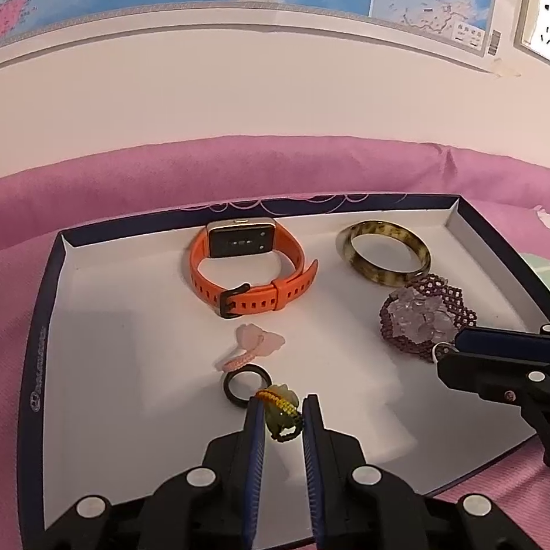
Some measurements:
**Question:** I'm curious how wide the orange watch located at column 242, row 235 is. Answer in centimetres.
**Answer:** 7

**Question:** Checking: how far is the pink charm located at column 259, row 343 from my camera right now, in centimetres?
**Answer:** 18

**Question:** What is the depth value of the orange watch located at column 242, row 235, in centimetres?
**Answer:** 21

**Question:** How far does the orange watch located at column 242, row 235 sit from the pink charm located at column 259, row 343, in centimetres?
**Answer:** 7

